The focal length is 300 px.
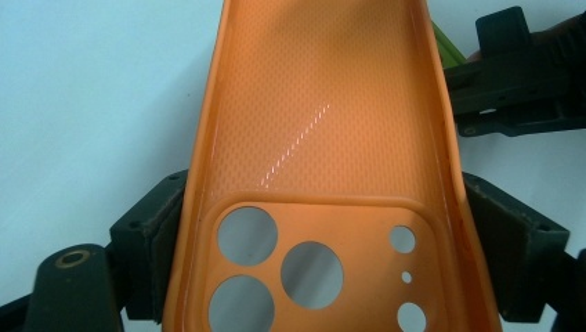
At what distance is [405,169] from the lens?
3.39 inches

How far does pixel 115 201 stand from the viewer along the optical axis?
6.36 inches

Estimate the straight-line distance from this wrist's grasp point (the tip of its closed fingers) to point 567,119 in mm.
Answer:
112

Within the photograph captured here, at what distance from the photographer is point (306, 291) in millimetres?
155

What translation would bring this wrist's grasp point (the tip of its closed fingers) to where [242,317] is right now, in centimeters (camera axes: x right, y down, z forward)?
(-3.5, 6.8, 3.5)

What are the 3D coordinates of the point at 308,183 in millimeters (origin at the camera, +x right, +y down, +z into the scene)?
(4, 5, 82)

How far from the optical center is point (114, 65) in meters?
0.188

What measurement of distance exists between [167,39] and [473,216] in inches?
7.97

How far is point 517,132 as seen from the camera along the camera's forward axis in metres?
0.141

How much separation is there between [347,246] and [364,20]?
0.269 feet

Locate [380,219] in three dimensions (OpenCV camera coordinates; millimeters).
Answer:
(23, 14, 79)

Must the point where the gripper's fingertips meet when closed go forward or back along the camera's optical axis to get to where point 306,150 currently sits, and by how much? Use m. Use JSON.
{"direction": "back", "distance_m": 0.027}

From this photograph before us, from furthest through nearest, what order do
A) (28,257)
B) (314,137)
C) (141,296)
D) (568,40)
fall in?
(28,257) > (568,40) > (314,137) > (141,296)

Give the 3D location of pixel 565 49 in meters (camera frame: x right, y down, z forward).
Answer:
(0.104, -0.044, 0.113)

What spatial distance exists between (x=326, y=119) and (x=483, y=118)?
101 mm

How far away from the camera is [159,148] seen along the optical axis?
17.3cm

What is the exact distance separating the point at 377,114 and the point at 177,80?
0.142 m

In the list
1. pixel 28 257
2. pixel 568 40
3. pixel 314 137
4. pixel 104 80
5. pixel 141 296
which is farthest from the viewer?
pixel 104 80

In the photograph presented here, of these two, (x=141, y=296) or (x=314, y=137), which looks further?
(x=314, y=137)

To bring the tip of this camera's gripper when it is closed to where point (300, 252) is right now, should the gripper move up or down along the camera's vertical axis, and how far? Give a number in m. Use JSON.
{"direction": "down", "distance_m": 0.039}

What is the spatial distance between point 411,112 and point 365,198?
35mm

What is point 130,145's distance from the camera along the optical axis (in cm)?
17.2

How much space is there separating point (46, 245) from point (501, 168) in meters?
0.263

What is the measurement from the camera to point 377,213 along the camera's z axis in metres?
0.080

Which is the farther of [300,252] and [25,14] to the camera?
[25,14]

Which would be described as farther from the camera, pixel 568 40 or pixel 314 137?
pixel 568 40

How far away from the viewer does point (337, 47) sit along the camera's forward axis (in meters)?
0.103
